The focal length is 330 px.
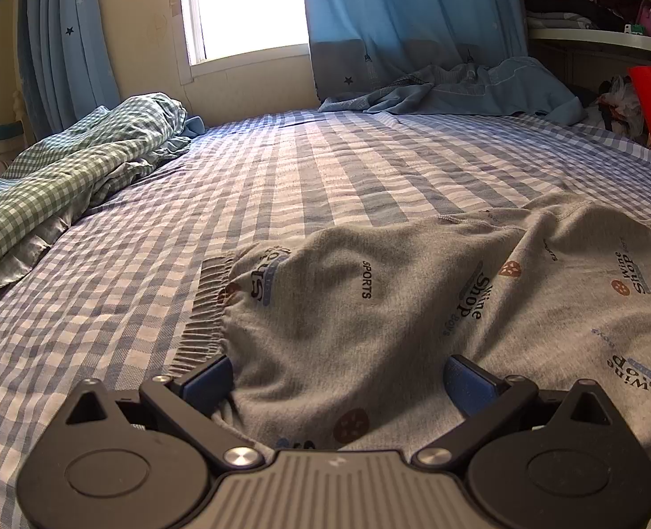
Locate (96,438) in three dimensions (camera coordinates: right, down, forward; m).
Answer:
(-0.051, 0.037, 0.051)

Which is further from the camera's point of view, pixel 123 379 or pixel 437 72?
pixel 437 72

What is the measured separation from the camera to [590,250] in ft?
0.654

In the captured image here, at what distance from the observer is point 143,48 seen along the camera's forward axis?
3.166 feet

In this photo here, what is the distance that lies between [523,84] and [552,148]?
637 millimetres

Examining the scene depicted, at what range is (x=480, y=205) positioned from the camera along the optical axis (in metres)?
0.301

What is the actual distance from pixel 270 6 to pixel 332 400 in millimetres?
1429

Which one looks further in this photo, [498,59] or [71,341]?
[498,59]

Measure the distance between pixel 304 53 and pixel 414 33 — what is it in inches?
18.19

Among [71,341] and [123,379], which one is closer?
[123,379]

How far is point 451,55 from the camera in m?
1.116

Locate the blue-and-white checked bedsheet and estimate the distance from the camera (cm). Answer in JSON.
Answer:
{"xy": [291, 173], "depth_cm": 45.1}

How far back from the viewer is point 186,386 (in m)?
0.103

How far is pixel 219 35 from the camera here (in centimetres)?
106.0

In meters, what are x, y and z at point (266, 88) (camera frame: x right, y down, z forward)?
(-0.235, -0.696, 1.153)

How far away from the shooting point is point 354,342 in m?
0.144

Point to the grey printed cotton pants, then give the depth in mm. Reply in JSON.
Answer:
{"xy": [380, 311], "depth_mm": 151}

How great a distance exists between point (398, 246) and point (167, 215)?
0.327 meters

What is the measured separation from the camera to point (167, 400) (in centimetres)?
7.8
